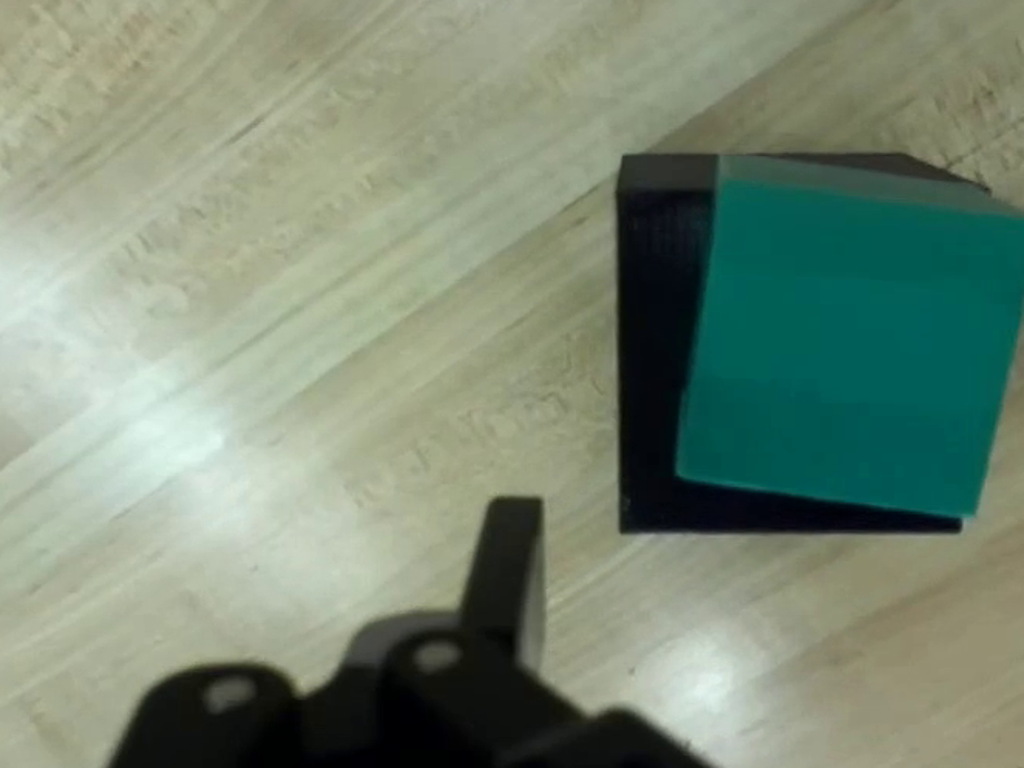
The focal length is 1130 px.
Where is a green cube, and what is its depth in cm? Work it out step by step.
Pixel: (870, 263)
Edge pixels: (699, 313), (1013, 359)
Size in the image = sqrt((1013 - 699)**2 + (359 - 313)**2) = 317 px
Real size ~ 4.4 cm
Depth = focal length * real size / size in the image = 1130 * 4.4 / 317 = 15.7 cm
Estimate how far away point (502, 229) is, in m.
0.27
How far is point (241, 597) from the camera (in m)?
0.30
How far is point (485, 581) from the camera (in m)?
0.13
